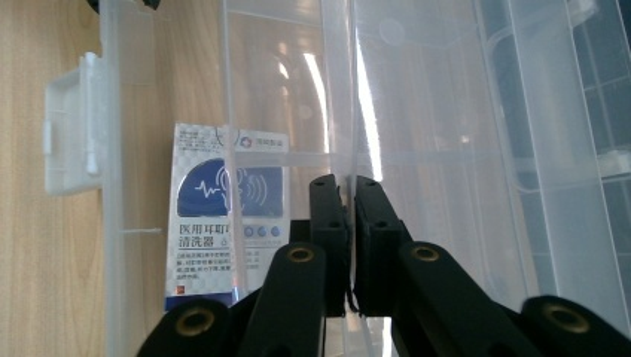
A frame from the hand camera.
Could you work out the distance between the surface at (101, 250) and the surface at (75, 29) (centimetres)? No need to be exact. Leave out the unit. 17
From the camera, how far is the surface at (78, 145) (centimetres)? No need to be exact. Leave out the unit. 18
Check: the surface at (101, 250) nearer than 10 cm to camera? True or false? False
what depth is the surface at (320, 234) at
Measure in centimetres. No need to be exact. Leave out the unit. 8
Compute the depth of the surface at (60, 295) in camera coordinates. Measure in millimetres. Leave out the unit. 218
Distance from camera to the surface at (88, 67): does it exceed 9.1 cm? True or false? True
